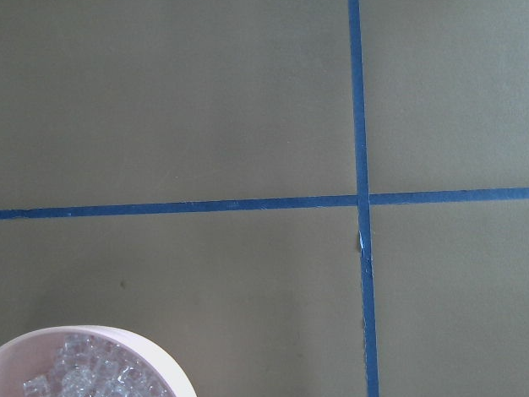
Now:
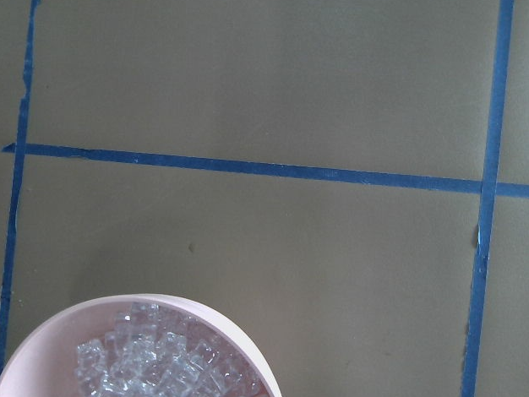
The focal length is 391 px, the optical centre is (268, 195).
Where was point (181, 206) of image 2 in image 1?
[110, 249]
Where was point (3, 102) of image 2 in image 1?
out of view
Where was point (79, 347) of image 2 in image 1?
[25, 384]
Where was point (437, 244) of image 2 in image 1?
[328, 253]
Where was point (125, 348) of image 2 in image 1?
[65, 378]
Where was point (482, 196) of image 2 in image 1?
[359, 207]
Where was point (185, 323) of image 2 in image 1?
[115, 351]
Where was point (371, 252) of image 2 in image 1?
[274, 267]
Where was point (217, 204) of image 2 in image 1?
[141, 243]
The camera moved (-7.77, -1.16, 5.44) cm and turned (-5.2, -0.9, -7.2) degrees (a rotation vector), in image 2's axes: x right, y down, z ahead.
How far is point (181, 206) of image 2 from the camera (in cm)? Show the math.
In image 1: (110, 249)
Lens distortion: small
With the camera's turn undone = (110, 249) rotated by (5.2, 0.9, 7.2) degrees = (115, 194)
Shift in x = 115 − 181 = -66 px
Pixels from centre = 115 − 268 = -153 px
Depth = (focal length × move right − pixels from centre × move ahead) ÷ shift = (391 × (-7.77) − (-153) × 5.44) ÷ (-66) = (-3038.07 − (-832.32)) ÷ (-66) = -2205.75 ÷ (-66) = 33.4 cm
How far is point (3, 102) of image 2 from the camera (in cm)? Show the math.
In image 1: out of view, so can't triangulate
Estimated depth ≈ 36.0 cm
